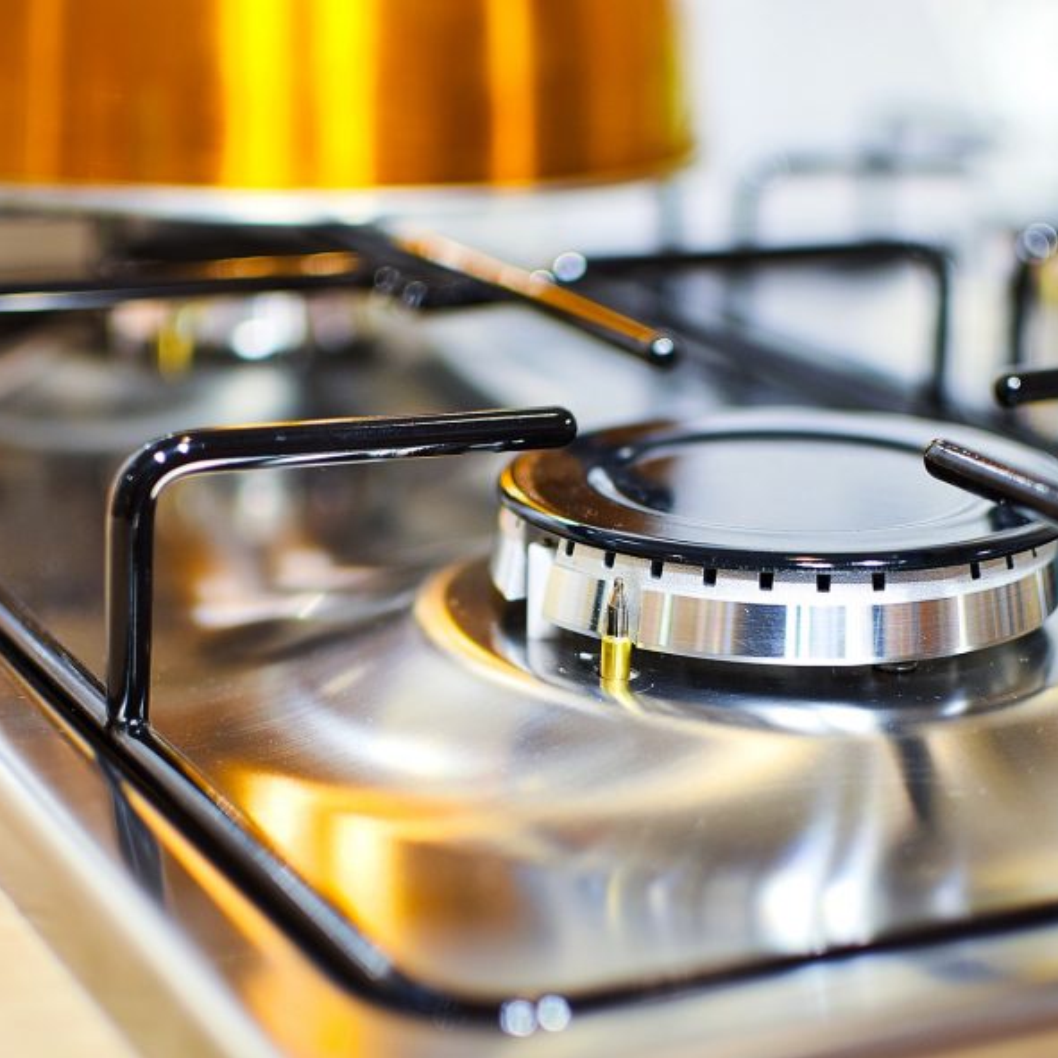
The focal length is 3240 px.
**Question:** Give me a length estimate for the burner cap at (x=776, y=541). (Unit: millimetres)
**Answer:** ~71 mm.

